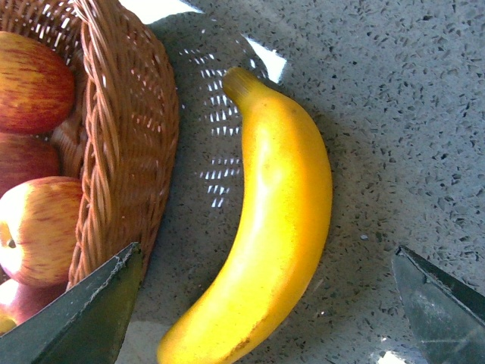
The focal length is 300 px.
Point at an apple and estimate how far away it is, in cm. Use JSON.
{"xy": [39, 210], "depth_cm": 17.4}
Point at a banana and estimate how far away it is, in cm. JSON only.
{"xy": [265, 276], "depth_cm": 12.7}
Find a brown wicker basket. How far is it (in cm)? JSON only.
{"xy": [115, 142], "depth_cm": 13.2}
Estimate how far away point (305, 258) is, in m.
0.123
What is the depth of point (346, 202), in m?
0.143
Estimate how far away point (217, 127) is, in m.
0.185
